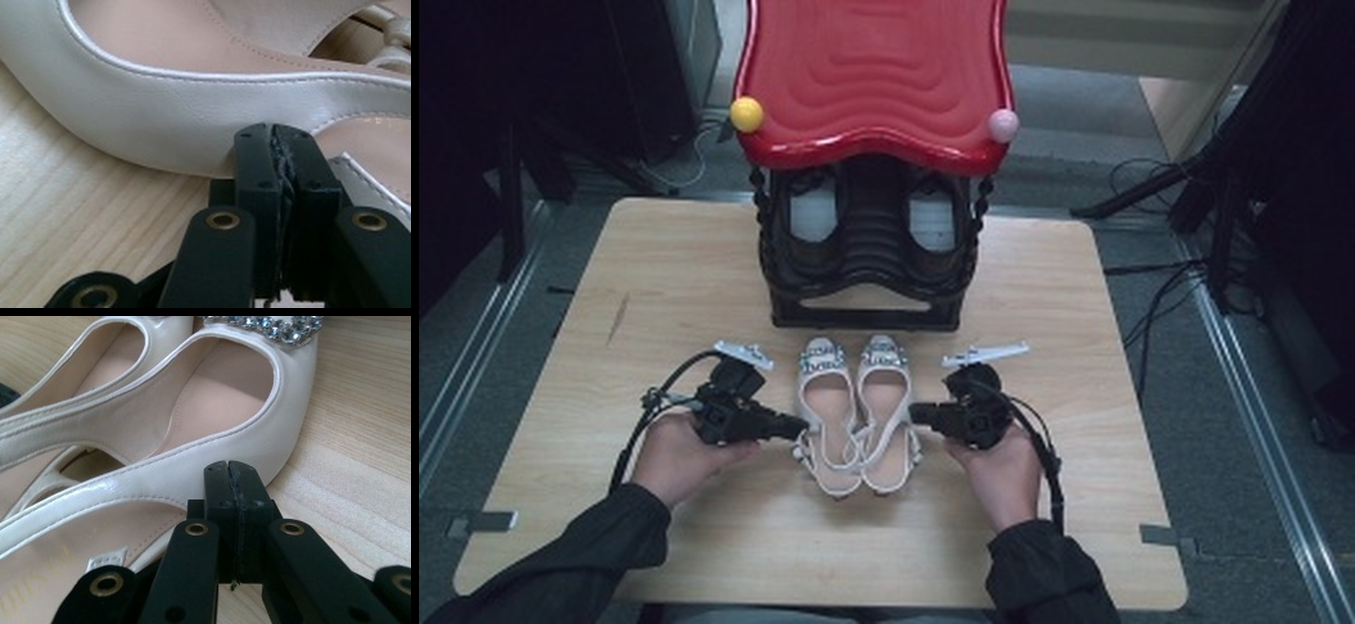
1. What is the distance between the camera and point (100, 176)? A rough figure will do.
around 5 inches
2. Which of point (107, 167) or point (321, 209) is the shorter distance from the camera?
point (321, 209)
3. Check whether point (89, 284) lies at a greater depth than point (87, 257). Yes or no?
no
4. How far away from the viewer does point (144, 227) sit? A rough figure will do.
around 5 inches
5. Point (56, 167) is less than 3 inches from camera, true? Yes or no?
no
